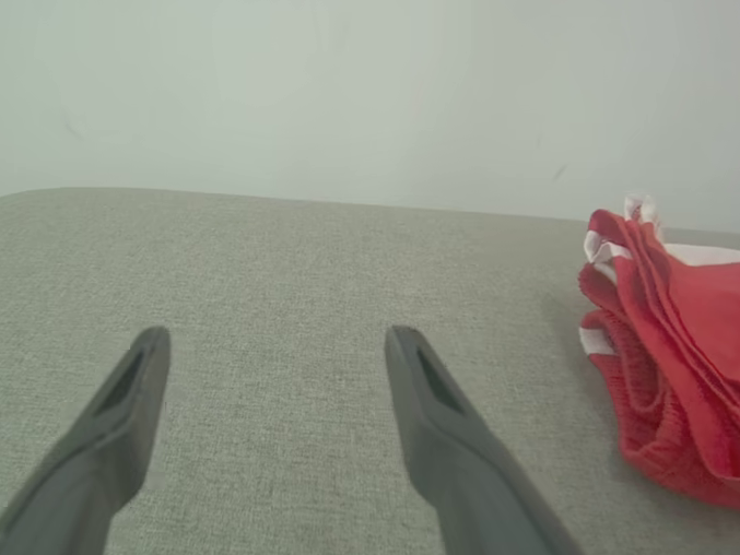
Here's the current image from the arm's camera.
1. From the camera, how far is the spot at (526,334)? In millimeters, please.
Approximately 314 millimeters.
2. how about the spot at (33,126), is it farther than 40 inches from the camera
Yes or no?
No.
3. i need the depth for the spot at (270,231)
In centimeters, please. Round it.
Estimated at 40 centimeters.
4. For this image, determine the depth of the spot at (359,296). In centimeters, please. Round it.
33 centimeters or so.
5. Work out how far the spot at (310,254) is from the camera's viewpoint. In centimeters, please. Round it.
Its depth is about 37 centimeters.
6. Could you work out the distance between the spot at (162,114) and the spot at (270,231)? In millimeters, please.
Approximately 304 millimeters.
